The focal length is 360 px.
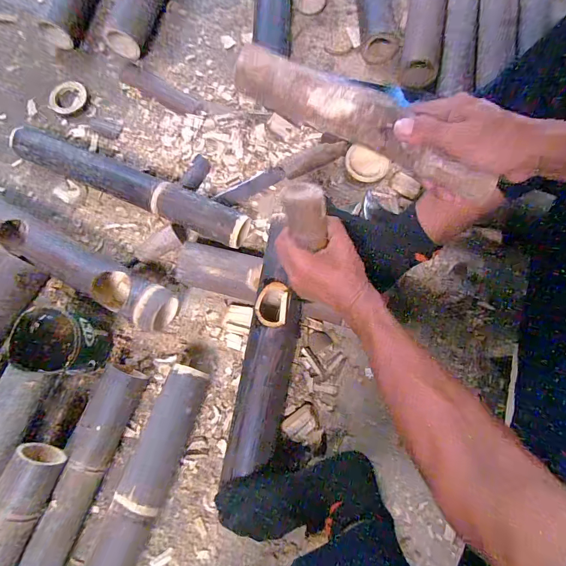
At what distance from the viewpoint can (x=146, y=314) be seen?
560mm

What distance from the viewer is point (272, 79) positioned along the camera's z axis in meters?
0.369

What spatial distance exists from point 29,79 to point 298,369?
2.667ft

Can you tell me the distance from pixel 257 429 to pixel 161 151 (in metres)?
0.551

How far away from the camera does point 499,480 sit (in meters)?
0.293

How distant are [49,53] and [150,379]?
28.49 inches

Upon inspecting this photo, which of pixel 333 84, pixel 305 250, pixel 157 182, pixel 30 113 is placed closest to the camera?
pixel 333 84

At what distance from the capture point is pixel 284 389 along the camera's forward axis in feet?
1.969

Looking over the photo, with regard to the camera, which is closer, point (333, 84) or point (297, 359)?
point (333, 84)

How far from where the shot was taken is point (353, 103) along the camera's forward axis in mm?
349

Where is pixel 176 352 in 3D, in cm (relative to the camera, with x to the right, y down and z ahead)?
(-18.3, 12.0, 61.6)

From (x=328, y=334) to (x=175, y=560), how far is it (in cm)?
42.1

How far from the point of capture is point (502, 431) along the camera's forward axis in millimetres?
314

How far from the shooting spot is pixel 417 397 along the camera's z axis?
1.178ft

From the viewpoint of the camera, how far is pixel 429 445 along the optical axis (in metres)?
0.332

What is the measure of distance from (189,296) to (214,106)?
15.80 inches

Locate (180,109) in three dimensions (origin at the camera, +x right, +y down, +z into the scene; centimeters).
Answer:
(-21.1, -35.9, 73.8)

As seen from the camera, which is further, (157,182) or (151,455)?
(157,182)

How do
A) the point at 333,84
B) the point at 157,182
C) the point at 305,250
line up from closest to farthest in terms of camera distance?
the point at 333,84
the point at 305,250
the point at 157,182

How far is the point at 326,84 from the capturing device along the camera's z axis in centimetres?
35.6

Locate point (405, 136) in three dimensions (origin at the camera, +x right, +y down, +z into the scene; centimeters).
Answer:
(11.8, -14.0, 34.2)

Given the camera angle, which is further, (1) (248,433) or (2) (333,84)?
(1) (248,433)

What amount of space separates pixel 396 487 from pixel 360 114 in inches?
21.09
